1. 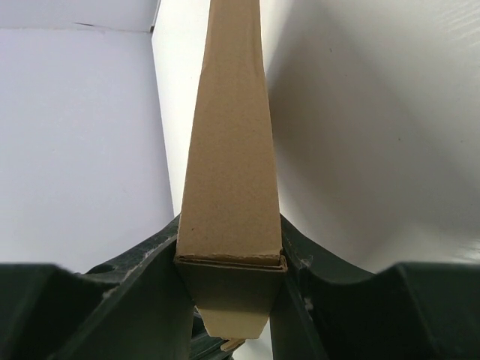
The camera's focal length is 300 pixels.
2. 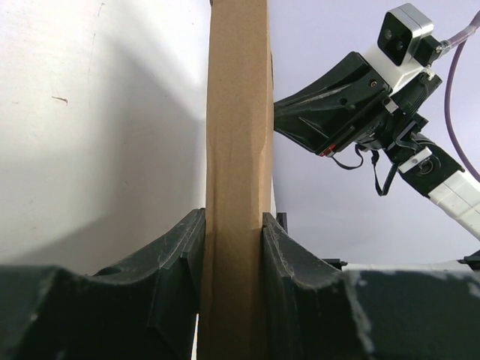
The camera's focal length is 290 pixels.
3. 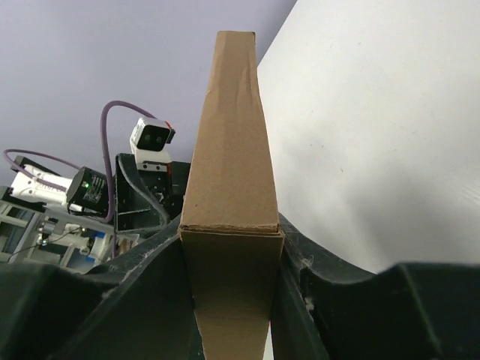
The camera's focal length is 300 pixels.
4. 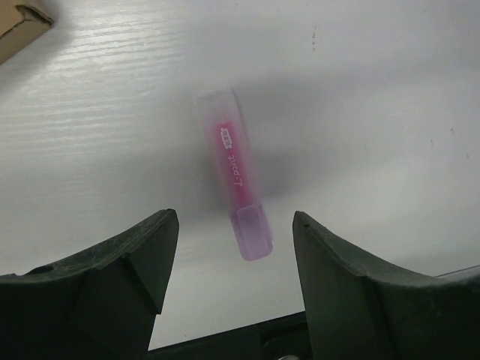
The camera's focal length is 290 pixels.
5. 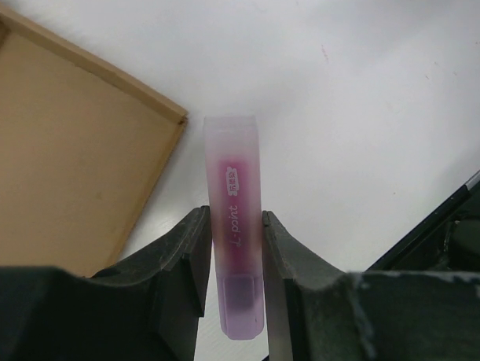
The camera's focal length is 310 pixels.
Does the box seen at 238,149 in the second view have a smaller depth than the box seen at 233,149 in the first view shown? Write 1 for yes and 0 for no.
0
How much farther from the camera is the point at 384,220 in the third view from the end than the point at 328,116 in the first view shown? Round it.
12cm
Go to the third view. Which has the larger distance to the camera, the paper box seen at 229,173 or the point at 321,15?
the point at 321,15
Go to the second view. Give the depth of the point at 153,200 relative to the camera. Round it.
22cm
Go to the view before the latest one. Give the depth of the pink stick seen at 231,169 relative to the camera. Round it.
19cm
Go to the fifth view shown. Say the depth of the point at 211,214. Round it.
14cm
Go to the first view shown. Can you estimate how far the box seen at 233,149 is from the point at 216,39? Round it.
7cm
